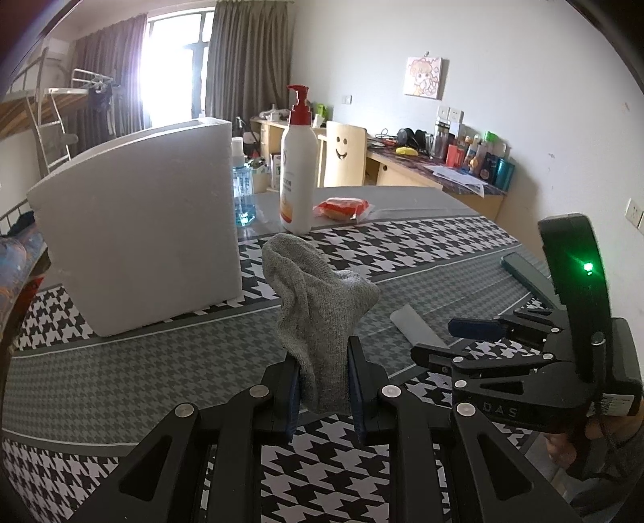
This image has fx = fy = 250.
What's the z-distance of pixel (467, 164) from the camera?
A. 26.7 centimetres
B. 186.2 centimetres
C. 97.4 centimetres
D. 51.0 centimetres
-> C.
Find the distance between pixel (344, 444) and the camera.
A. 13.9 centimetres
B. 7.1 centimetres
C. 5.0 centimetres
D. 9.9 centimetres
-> A.
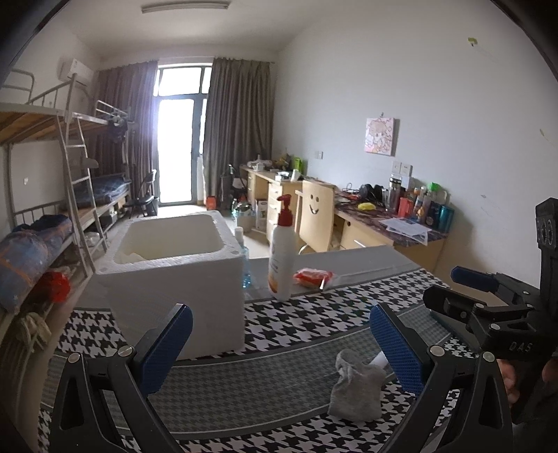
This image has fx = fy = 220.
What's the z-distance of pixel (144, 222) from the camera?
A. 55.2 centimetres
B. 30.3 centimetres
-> B.
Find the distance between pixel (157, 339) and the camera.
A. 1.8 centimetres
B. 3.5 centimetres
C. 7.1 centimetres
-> C.
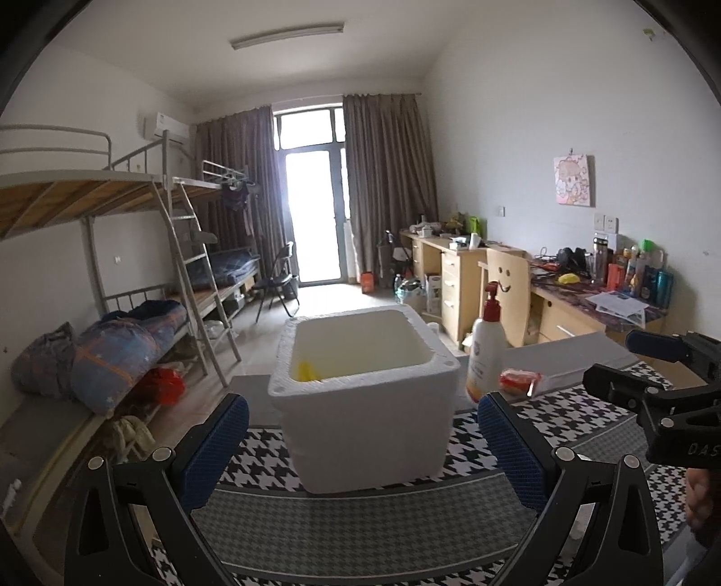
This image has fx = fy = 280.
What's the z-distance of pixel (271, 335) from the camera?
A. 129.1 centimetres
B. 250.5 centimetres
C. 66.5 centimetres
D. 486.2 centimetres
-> B.
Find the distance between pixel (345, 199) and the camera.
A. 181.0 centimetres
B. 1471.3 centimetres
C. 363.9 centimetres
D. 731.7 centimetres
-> C.
